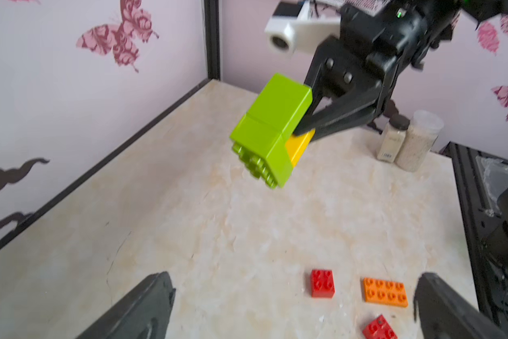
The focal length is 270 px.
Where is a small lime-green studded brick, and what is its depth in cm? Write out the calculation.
Position in the image: (265, 129)
Edge pixels: (252, 174), (293, 81)
Span in pixels = sqrt((293 - 252)^2 + (174 - 81)^2) = 102 px
Actual span ≈ 7.0 cm
Distance = focal length * actual span / span in pixels = 270 * 7.0 / 102 = 18.5 cm
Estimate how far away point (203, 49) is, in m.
0.809
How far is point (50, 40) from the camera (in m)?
0.426
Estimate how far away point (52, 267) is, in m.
0.386
